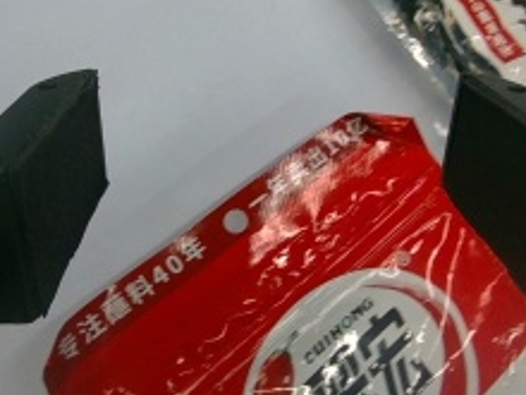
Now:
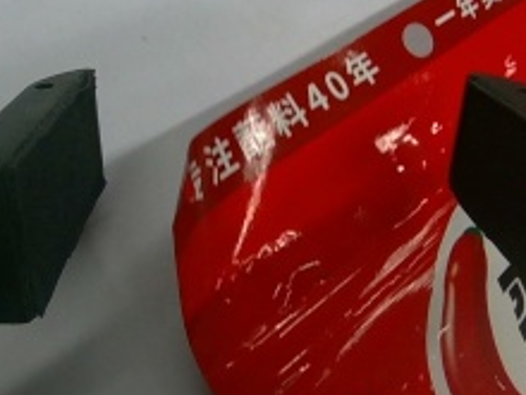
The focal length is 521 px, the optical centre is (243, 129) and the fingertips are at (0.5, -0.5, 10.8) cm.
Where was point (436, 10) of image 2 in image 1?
[250, 196]
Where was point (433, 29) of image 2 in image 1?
[248, 211]
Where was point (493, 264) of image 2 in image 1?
[300, 373]
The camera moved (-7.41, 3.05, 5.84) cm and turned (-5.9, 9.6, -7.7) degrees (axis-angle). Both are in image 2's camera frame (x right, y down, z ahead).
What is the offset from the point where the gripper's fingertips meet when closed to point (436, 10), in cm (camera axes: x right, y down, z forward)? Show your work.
Match in image 1: (250, 196)
Lens distortion: small
With the camera's turn undone = (250, 196) rotated by (5.9, -9.6, 7.7) degrees = (157, 137)
Disparity in x = 157 - 436 = -279 px
Pixels from centre = 157 - 243 = -86 px
Depth = (focal length * move right - pixels from centre * move ahead) / disparity = (521 * (-7.41) - (-86) * 5.84) / (-279) = (-3860.61 - (-502.24)) / (-279) = -3358.37 / (-279) = 12.0 cm
Right of the camera = (x - centre x) * depth / focal length = (436 - 243) * 12.0 / 521 = 4.4 cm
Down from the camera = (y - centre y) * depth / focal length = (10 - 129) * 12.0 / 521 = -2.7 cm
From the fingertips = (right, down, depth) - fingertips = (4.4, -2.7, 12.0) - (0.5, -0.5, 10.8) = (3.9, -2.2, 1.2) cm
Would closing now pinch that exact spot? no
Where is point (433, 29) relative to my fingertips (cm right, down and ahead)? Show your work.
Match in image 1: (248, 211)
Lens distortion: small
With the camera's turn undone = (248, 211) rotated by (5.9, -9.6, 7.7) degrees = (153, 152)
Disparity in x = 153 - 433 = -280 px
Pixels from centre = 153 - 243 = -90 px
Depth = (focal length * move right - pixels from centre * move ahead) / disparity = (521 * (-7.41) - (-90) * 5.84) / (-280) = (-3860.61 - (-525.6)) / (-280) = -3335.01 / (-280) = 11.9 cm
Right of the camera = (x - centre x) * depth / focal length = (433 - 243) * 11.9 / 521 = 4.3 cm
Down from the camera = (y - centre y) * depth / focal length = (29 - 129) * 11.9 / 521 = -2.3 cm
From the fingertips = (right, down, depth) - fingertips = (4.3, -2.3, 11.9) - (0.5, -0.5, 10.8) = (3.8, -1.8, 1.1) cm
Would closing now pinch that exact spot? no
